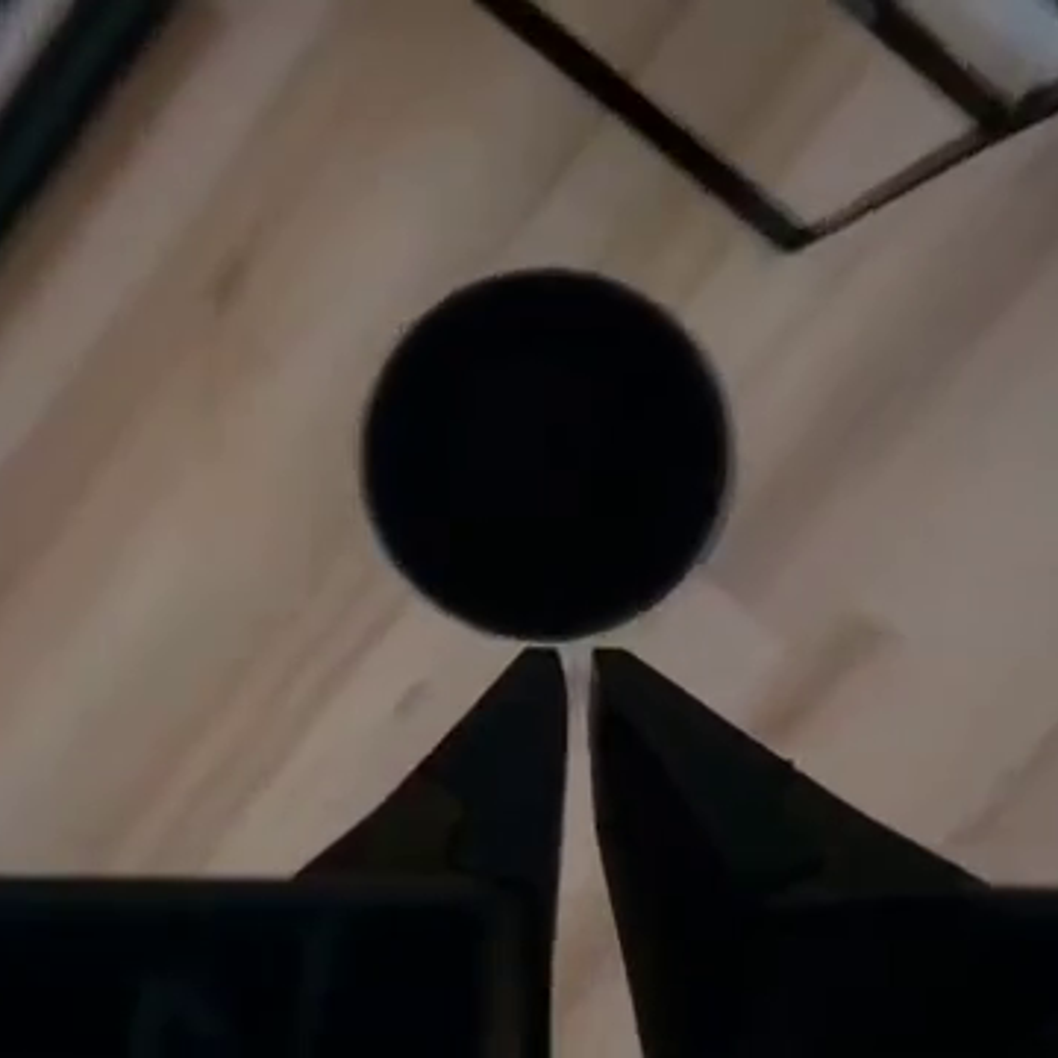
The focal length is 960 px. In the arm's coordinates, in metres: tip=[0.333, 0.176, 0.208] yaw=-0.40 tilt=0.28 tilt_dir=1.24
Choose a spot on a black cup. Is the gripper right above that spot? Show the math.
Black cup: pixel (598, 542)
Going straight down, the gripper lands at: (566, 617)
Error right in the picture ≈ 0.006 m
Error up in the picture ≈ 0.014 m
Picture right, in the arm's axes = (cos(yaw), sin(yaw)) = (cos(-0.40), sin(-0.40)) = (0.921, -0.389)
Picture up, in the arm's axes = (-sin(yaw), cos(yaw)) = (0.389, 0.921)
Move = error right × picture right + error up × picture up = 0.006 × (0.921, -0.389) + 0.014 × (0.389, 0.921) = (0.011, 0.011) m
Target = tip + move = (0.333, 0.176) + (0.011, 0.011) = (0.344, 0.187) m
Length of the move = √(0.011² + 0.011²) = 0.016 m
Lined up (within 0.02 m)? 0.016 < 0.02, so yes
